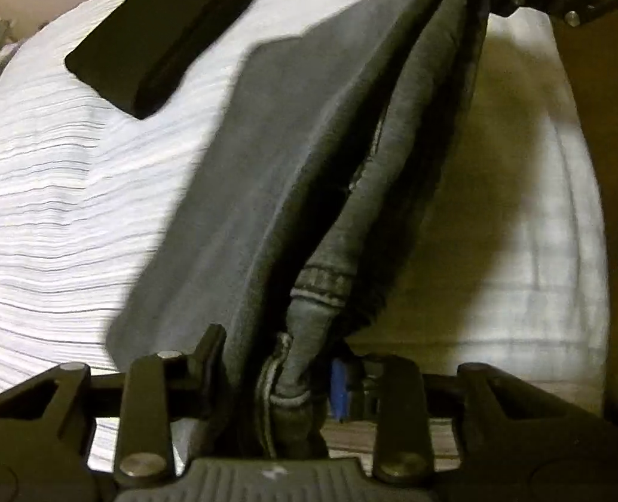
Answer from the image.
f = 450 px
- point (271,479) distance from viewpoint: 6.1 cm.
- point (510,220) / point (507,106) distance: 8.9 cm.
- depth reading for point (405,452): 6.8 cm.
